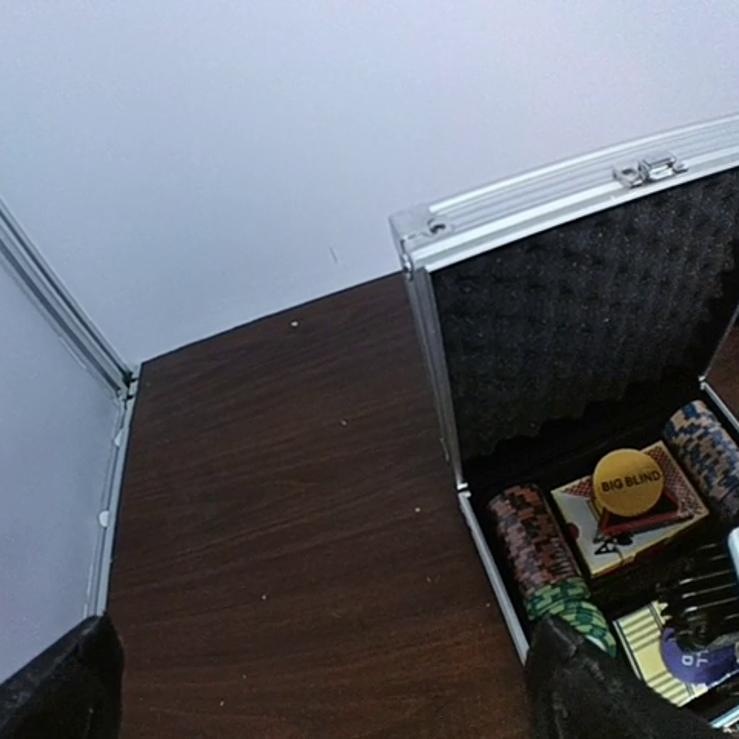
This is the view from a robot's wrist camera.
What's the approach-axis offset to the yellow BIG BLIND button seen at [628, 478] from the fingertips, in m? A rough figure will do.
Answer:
around 0.17 metres
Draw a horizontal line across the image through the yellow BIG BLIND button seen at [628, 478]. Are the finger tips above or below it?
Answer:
below
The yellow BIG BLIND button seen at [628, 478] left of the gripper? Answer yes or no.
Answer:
no
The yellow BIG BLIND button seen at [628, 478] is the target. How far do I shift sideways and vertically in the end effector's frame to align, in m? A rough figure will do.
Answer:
0.19 metres right, 0.08 metres down
